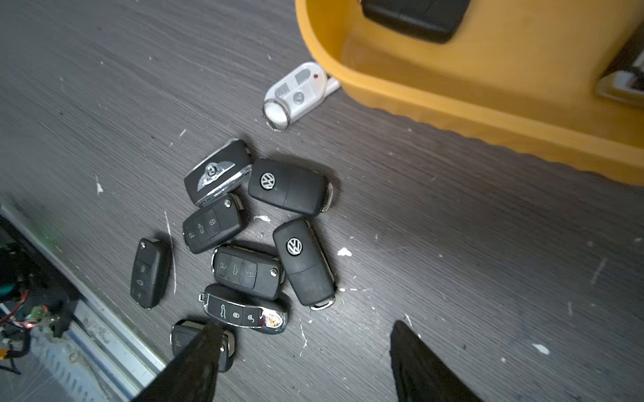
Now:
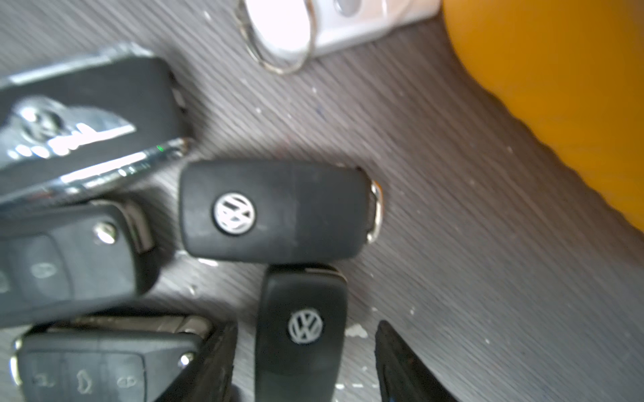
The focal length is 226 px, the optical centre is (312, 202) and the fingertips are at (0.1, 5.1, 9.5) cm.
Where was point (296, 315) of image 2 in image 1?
[289, 241]
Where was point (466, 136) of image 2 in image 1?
[379, 131]
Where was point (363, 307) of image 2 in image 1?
[345, 236]
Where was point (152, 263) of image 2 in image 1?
[243, 214]
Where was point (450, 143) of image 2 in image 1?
[370, 137]
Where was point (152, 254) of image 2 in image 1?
[243, 211]
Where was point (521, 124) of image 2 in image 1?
[403, 116]
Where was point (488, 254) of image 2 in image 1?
[417, 193]
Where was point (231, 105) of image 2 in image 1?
[267, 149]
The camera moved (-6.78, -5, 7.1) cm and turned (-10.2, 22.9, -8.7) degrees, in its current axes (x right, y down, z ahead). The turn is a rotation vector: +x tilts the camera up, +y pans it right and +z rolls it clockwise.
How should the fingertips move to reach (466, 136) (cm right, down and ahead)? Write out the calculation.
Same point in image 1: (379, 131)
Lens distortion: small
Corrected for the turn = (379, 131) rotated by (10.2, -22.9, 8.7) degrees = (302, 93)
Shift in x = 302 − 466 = -164 px
Pixels from centre = 302 − 312 = -10 px
Depth = (focal length × move right − pixels from centre × move ahead) / shift = (226 × (-6.78) − (-10) × 7.1) / (-164) = (-1532.28 − (-71)) / (-164) = -1461.28 / (-164) = 8.9 cm
Right of the camera ≈ 6.1 cm
Down from the camera ≈ -2.4 cm
From the fingertips = (right, down, depth) − fingertips = (6.1, -2.4, 8.9) − (0.1, 5.1, 9.5) = (6.0, -7.5, -0.6) cm
If I closed now, would that point be between the fingertips? no
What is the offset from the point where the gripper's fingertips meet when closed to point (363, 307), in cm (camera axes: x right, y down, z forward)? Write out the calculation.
Same point in image 1: (345, 236)
Lens distortion: small
Corrected for the turn = (345, 236) rotated by (10.2, -22.9, 8.7) degrees = (251, 193)
Shift in y = 193 − 307 = -114 px
Pixels from centre = 193 − 202 = -9 px
Depth = (focal length × move down − pixels from centre × move ahead) / shift = (226 × (-5) − (-9) × 7.1) / (-114) = (-1130 − (-63.9)) / (-114) = -1066.1 / (-114) = 9.4 cm
Right of the camera ≈ 2.1 cm
Down from the camera ≈ 4.1 cm
From the fingertips = (right, down, depth) − fingertips = (2.1, 4.1, 9.4) − (0.1, 5.1, 9.5) = (2.0, -1.0, -0.1) cm
If I closed now, would that point be between the fingertips? maybe
